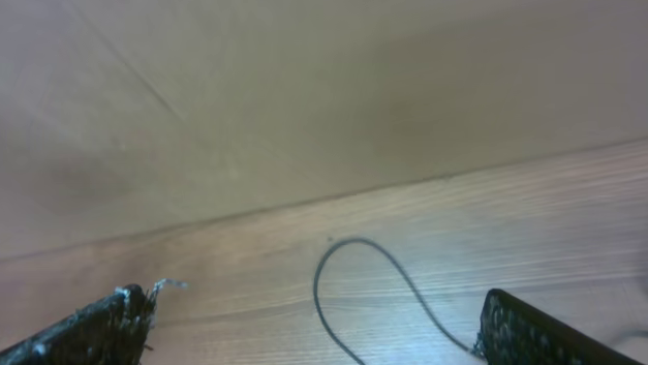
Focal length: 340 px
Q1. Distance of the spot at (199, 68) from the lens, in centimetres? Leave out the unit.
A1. 32.4

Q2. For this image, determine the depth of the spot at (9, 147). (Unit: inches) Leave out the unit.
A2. 16.1

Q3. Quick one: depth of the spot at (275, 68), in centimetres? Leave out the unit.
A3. 32.8

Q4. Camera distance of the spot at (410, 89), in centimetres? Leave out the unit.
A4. 36.0

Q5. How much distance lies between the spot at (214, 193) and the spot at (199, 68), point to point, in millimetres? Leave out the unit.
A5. 247

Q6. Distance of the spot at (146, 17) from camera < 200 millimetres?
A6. No

